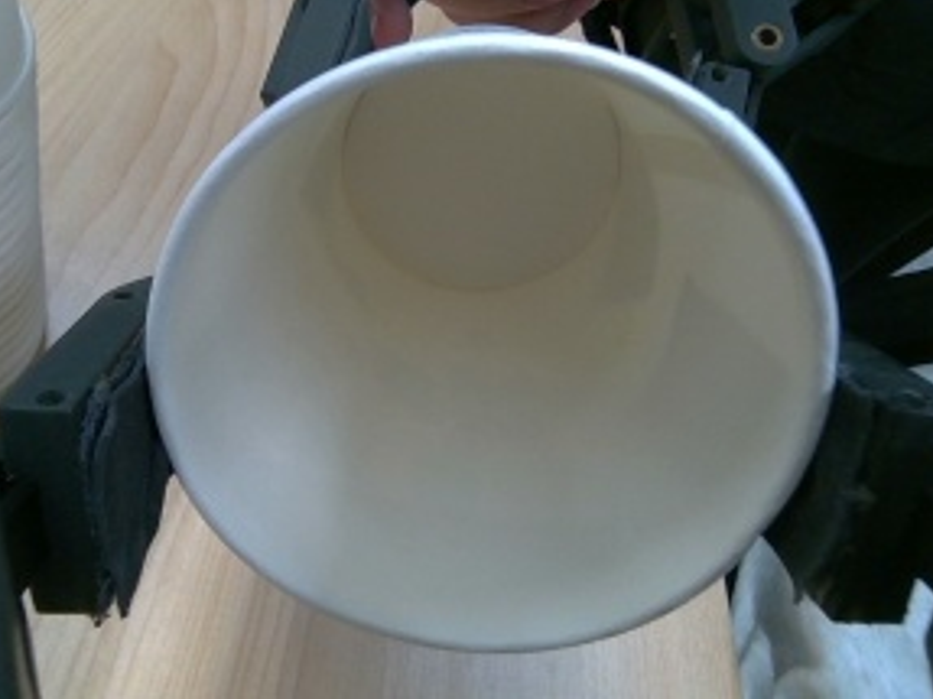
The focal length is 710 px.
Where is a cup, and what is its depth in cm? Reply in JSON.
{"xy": [495, 323], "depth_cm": 13.6}
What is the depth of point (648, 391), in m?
0.096
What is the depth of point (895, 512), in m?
0.071
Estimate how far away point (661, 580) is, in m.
0.081
